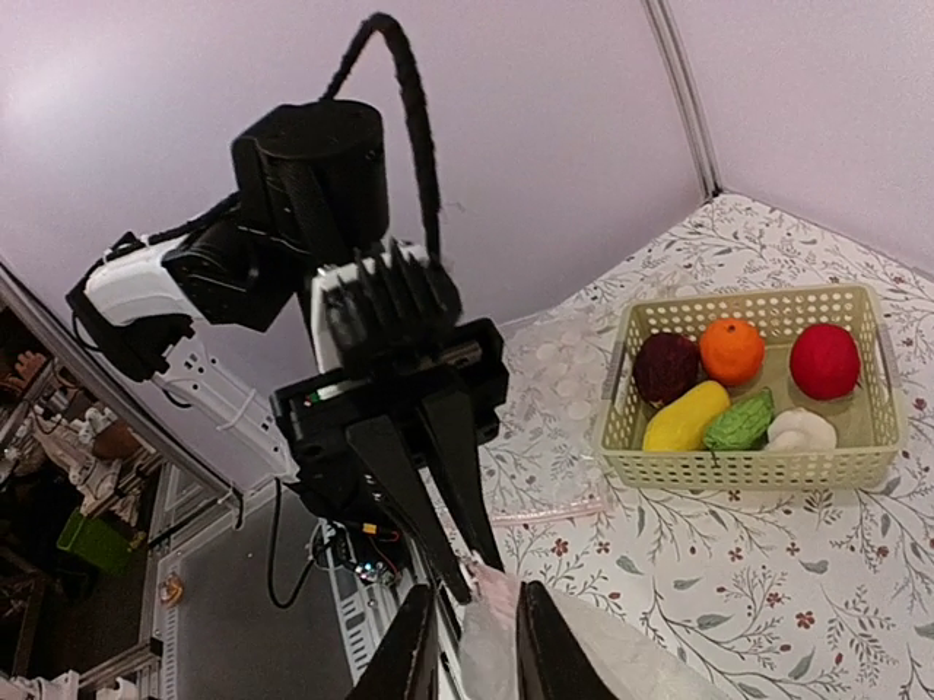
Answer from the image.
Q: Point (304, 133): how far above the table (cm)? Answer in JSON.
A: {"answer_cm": 44.3}
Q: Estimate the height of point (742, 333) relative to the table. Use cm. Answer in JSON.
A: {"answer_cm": 6.8}
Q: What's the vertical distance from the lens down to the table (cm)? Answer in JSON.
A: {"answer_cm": 45.8}
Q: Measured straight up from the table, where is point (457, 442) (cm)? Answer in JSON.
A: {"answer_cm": 33.0}
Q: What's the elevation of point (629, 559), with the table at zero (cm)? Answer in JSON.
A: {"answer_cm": 0.0}
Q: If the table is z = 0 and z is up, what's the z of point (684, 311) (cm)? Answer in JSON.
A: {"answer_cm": 6.6}
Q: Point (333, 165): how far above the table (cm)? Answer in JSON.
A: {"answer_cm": 42.6}
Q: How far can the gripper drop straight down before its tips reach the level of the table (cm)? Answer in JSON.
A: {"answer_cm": 36.9}
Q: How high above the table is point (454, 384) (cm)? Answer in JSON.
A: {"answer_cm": 34.2}
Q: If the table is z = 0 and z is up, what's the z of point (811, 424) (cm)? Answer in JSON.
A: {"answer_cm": 2.4}
